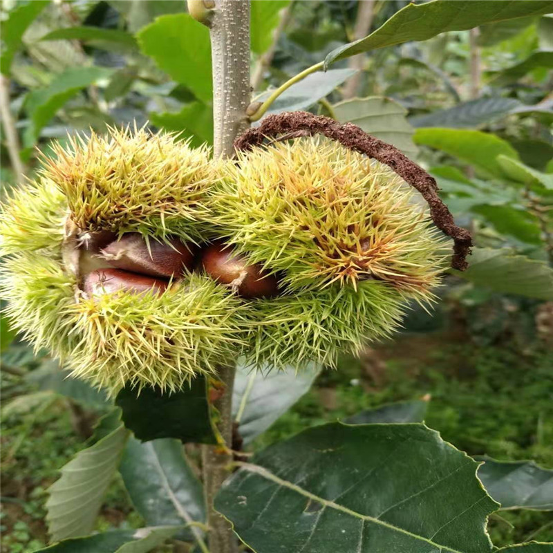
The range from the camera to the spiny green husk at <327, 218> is 221 millimeters.
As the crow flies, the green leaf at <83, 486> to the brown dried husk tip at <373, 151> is 183 millimeters.
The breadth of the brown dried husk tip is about 6 millimeters.
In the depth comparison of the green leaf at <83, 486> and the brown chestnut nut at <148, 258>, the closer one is the brown chestnut nut.
